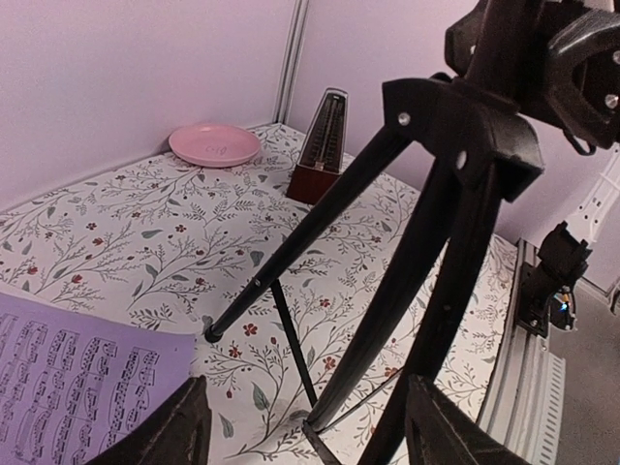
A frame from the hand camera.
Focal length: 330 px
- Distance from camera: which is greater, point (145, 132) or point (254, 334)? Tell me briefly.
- Point (145, 132), it's more distant.
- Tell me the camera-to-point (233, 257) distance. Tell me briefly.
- The depth is 45 centimeters.
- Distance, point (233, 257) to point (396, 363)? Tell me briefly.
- My estimate is 25 centimeters.
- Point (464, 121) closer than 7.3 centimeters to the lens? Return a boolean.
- false
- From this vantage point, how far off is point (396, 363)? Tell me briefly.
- The depth is 36 centimeters.
